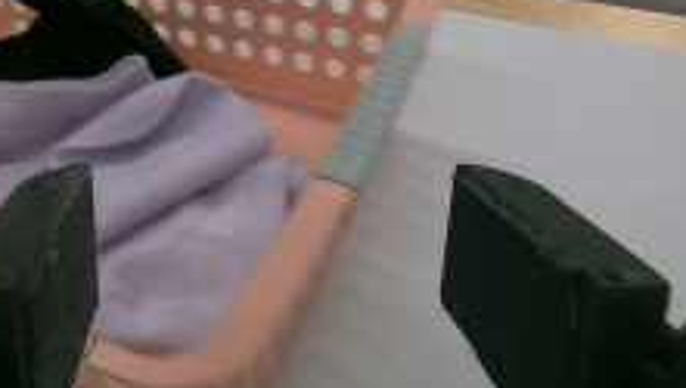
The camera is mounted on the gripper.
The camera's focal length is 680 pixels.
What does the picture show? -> A robot gripper's dark jaws are over a pink basket holding lavender and black fabric, beside a white surface.
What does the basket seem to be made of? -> Plastic
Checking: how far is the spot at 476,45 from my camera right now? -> 370 mm.
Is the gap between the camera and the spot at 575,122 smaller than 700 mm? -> Yes.
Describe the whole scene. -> A pink basket with round holes in its side and a gray section on its rim sits on the left, with lavender and black cloth inside. To its right is a plain white covered surface with a strip of wood visible behind it. Two dark gripper jaws show at the left and right of the view.
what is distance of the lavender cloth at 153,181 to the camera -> 234 mm.
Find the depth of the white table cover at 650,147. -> 321 mm.
